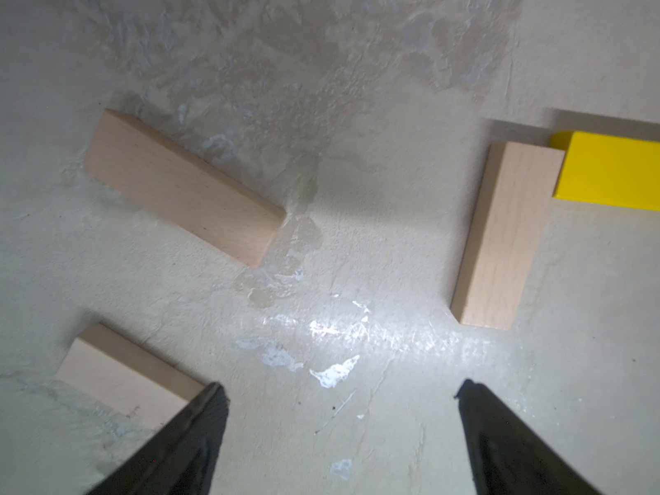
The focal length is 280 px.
The hand-frame displacement from the fingertips to the wooden bar seen at <523, 167> is eight centimetres to the right, six centimetres up and seven centimetres forward.
The forward distance from the fingertips along the approach axis to the yellow bar seen at <616, 170> is seven centimetres.
The off-center distance of the yellow bar seen at <616, 170> from the gripper centerline is twelve centimetres to the right.
Going by the hand-eye camera, the hand must shift toward the yellow bar seen at <616, 170> up.
